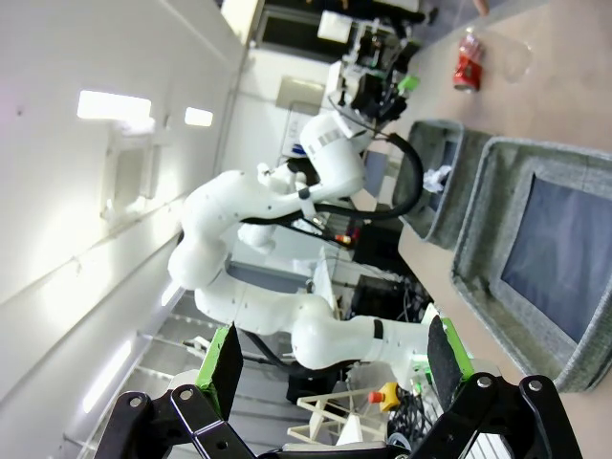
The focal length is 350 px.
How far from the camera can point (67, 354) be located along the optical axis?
6.796 ft

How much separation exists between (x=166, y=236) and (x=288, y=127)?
2.567 m

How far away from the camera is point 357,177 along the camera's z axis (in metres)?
0.690

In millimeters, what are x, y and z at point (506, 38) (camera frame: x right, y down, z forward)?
(387, -381, 511)

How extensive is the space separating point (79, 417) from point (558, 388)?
10.358 feet

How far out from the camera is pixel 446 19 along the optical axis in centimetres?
284.6

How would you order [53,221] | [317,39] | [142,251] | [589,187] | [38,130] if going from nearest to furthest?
[589,187]
[38,130]
[53,221]
[142,251]
[317,39]

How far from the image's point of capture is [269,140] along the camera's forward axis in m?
5.316

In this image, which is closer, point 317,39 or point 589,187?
point 589,187

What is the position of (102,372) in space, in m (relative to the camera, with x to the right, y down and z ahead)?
(-1.788, 1.194, 2.625)

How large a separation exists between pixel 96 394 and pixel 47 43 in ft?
8.932

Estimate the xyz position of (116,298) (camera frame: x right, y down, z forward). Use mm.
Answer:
(-1684, 542, 2833)

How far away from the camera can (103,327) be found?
263.4cm

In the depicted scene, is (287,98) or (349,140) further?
(287,98)

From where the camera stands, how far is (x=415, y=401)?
85.3 cm

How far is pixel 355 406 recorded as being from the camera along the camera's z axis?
99.81 inches

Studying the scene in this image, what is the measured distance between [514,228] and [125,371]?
3635 mm

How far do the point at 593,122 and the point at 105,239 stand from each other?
2879mm

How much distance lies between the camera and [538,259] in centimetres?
38.4

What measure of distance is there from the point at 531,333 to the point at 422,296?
222.7 cm

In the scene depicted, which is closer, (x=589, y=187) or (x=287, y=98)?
(x=589, y=187)

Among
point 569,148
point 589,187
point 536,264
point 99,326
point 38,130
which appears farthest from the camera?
point 99,326

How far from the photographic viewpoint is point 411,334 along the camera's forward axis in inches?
32.67
